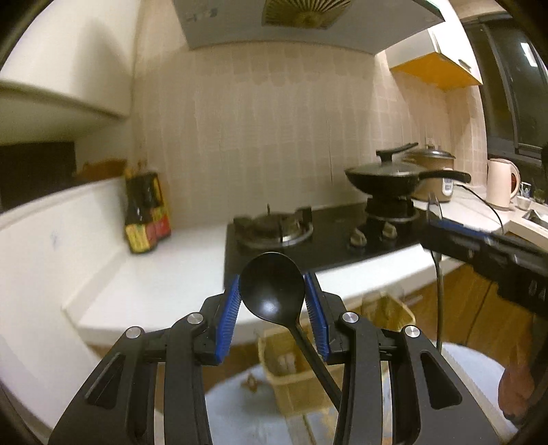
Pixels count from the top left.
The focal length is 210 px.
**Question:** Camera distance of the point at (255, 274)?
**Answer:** 11.1cm

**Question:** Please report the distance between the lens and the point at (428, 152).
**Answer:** 69.4cm

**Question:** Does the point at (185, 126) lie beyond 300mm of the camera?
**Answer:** yes

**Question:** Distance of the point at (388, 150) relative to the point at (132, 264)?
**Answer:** 89.2cm

